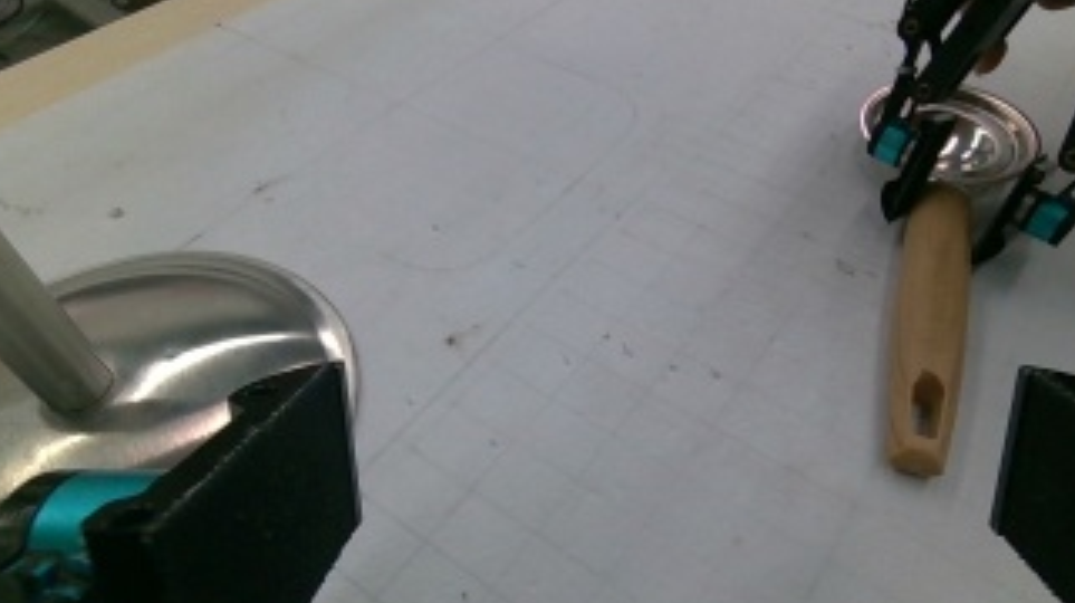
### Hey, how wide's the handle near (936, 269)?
2.1 cm

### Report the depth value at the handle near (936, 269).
24.9 cm

